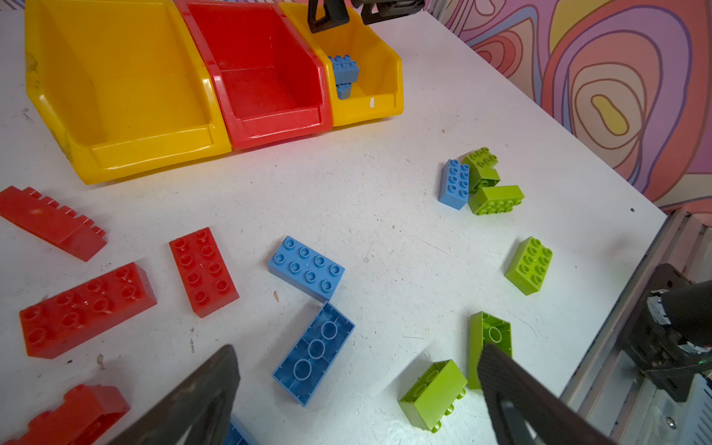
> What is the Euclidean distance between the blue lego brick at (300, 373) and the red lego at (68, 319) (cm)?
16.0 cm
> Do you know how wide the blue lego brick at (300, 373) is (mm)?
32 mm
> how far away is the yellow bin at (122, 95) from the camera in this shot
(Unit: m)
0.293 m
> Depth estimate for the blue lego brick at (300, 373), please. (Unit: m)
0.190 m
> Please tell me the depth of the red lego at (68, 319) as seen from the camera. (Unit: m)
0.168 m
